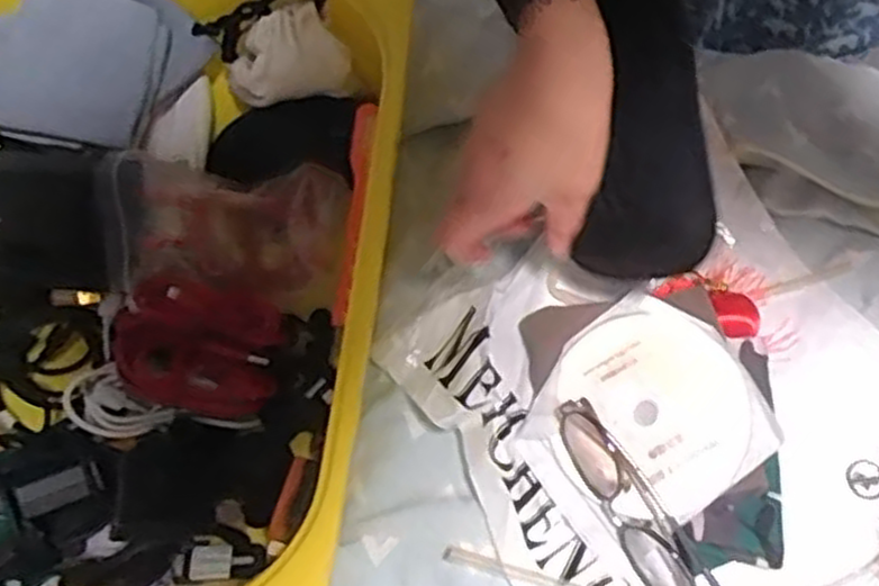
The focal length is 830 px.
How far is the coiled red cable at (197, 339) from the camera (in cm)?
49.1
